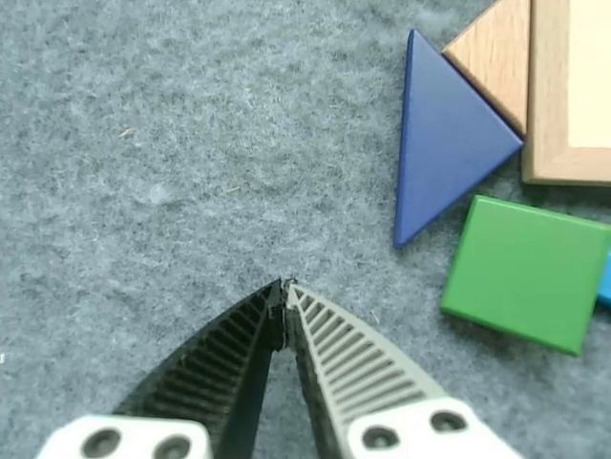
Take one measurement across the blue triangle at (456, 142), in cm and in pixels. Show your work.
Physical size: about 3.3 cm
Edges: (401, 138), (520, 147)
Size in pixels = sqrt((520 - 401)^2 + (147 - 138)^2) = 119 px
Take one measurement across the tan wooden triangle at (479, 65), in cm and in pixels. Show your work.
Physical size: about 2.0 cm
Edges: (454, 65), (527, 67)
Size in pixels = sqrt((527 - 454)^2 + (67 - 65)^2) = 73 px
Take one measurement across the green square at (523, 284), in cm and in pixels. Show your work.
Physical size: about 3.4 cm
Edges: (509, 331), (546, 210)
Size in pixels = sqrt((546 - 509)^2 + (331 - 210)^2) = 127 px
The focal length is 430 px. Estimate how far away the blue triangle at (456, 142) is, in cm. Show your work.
Depth = focal length * physical size / size in pixels = 430 * 3.3 / 119 = 11.9 cm
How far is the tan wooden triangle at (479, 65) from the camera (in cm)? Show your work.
Depth = focal length * physical size / size in pixels = 430 * 2.0 / 73 = 11.8 cm
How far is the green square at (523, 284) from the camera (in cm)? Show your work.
Depth = focal length * physical size / size in pixels = 430 * 3.4 / 127 = 11.5 cm
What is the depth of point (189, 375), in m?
0.09
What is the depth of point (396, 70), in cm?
13.6
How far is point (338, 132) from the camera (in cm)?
13.6
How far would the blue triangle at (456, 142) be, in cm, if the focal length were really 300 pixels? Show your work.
Depth = focal length * physical size / size in pixels = 300 * 3.3 / 119 = 8.3 cm
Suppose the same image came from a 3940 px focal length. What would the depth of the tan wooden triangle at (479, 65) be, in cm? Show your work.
Depth = focal length * physical size / size in pixels = 3940 * 2.0 / 73 = 107.9 cm
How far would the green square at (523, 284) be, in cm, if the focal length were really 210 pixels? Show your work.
Depth = focal length * physical size / size in pixels = 210 * 3.4 / 127 = 5.6 cm
